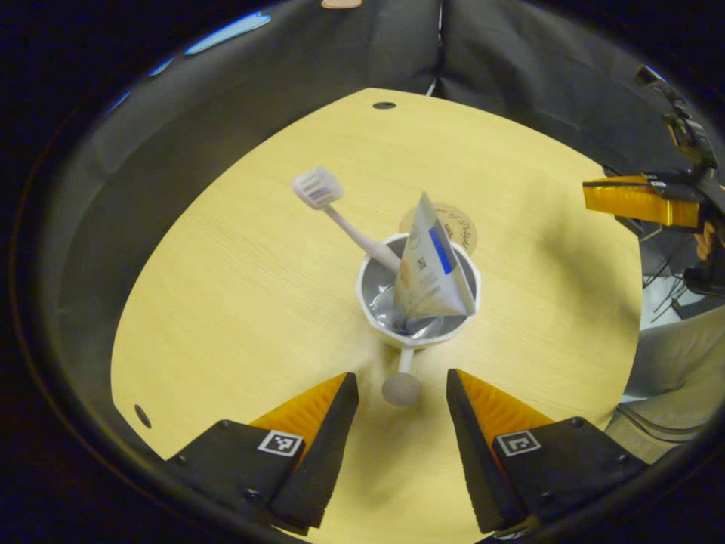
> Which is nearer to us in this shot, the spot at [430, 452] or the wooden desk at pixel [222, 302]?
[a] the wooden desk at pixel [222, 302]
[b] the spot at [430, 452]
b
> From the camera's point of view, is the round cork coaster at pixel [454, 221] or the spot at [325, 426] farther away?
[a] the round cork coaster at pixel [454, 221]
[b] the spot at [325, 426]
a
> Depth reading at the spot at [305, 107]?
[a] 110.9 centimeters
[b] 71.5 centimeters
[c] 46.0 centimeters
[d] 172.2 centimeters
c
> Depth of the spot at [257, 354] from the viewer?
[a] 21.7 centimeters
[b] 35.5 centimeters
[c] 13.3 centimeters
a
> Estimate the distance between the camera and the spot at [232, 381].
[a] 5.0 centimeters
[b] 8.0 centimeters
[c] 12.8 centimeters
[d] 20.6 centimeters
d
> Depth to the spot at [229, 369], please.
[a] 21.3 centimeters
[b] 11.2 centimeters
a
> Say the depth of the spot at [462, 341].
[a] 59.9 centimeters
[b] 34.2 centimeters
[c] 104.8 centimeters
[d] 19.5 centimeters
d
